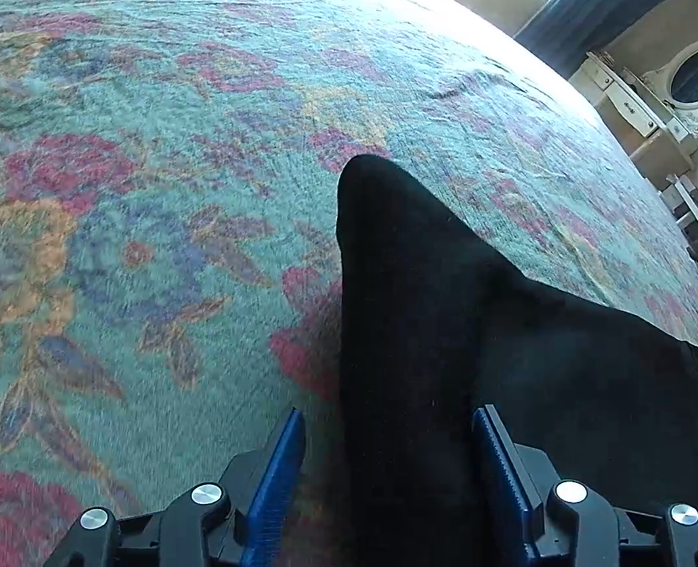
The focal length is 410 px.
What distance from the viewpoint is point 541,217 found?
1.105 feet

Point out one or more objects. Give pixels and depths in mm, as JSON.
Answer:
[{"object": "floral bedspread", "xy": [78, 242], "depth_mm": 128}]

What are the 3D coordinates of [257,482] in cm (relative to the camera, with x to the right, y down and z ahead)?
(-2.1, 4.3, 7.9)

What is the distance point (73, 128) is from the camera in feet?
0.503

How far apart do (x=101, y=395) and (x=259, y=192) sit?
11.7cm

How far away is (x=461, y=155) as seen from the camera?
0.323 metres

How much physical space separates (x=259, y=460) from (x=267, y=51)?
0.984ft

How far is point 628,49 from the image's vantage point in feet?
7.129

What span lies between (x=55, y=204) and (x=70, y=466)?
0.335 ft

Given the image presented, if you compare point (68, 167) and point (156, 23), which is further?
point (156, 23)

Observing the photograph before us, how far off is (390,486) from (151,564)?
6.4 centimetres

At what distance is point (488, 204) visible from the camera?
0.967 feet

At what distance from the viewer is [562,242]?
0.334m

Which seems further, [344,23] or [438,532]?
[344,23]

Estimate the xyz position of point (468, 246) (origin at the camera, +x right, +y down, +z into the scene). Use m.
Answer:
(0.046, -0.015, 0.152)

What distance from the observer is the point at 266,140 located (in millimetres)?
211

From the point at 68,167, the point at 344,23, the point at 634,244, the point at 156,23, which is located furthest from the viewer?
the point at 634,244

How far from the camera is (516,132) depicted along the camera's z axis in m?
0.467
